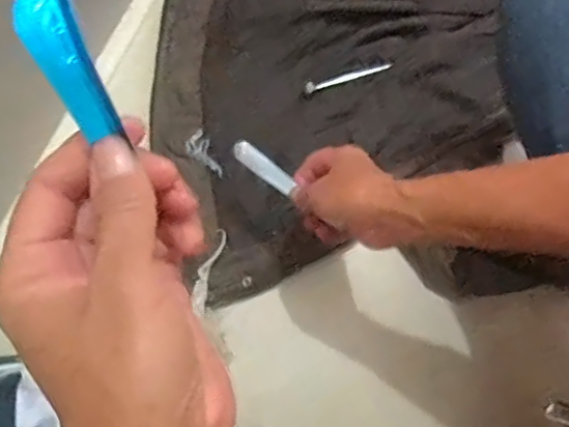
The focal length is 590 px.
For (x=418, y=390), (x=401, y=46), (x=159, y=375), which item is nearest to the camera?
(x=159, y=375)

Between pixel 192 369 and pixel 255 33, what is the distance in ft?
1.781

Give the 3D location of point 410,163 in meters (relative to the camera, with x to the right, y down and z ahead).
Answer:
(0.129, -0.051, 0.616)

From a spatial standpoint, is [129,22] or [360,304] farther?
[129,22]

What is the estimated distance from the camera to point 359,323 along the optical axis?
0.604m

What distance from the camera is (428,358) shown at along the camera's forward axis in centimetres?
60.3

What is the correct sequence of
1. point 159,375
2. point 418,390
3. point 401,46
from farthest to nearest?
point 401,46 → point 418,390 → point 159,375

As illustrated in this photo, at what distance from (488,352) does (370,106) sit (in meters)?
0.281

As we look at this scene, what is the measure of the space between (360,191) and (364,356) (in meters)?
0.241

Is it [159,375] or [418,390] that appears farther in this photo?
[418,390]

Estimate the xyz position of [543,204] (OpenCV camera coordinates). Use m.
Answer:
(0.152, -0.005, 0.357)

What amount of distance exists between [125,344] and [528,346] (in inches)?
20.05

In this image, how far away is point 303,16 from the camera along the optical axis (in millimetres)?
682

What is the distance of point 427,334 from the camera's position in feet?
1.990

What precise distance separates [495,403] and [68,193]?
508 millimetres

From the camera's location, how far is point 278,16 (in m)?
0.680

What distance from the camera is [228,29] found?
2.195ft

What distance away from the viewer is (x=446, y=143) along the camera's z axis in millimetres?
616

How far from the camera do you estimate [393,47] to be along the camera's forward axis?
660 mm

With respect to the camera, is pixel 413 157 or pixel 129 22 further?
pixel 129 22

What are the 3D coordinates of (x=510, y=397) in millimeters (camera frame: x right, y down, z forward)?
(220, 180, 587)

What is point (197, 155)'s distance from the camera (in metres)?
0.624

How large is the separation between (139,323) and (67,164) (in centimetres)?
7.4
